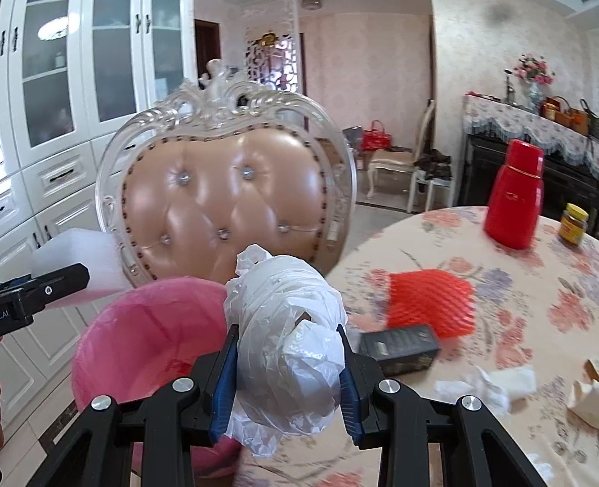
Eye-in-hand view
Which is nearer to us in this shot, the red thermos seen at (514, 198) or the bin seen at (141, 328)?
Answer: The bin is nearer.
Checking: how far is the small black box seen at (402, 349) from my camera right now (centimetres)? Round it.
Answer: 25 cm or so.
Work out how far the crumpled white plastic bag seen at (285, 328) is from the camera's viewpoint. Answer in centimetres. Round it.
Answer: Approximately 9 cm.
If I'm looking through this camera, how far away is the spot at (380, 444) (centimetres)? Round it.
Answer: The depth is 6 cm.
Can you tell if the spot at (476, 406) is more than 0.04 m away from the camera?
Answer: yes
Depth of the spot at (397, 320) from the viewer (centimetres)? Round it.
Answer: 31 cm or so.
